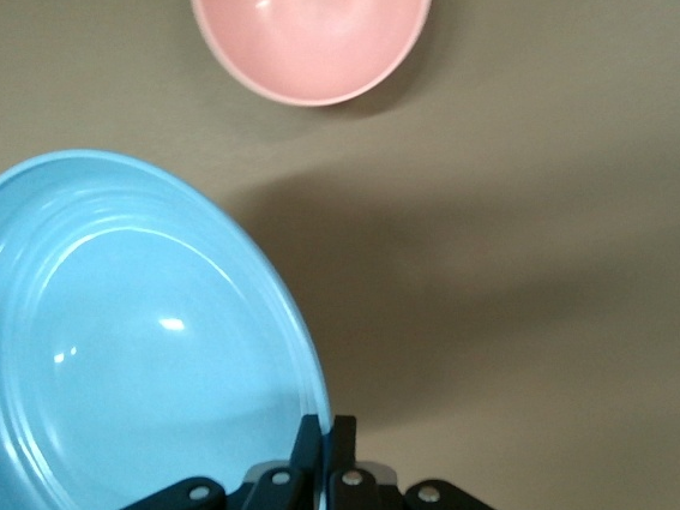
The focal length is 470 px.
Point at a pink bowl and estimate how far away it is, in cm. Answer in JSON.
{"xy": [312, 40], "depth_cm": 30.1}
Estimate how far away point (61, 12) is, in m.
0.319
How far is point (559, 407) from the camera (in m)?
0.369
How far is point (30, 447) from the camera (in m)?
0.185
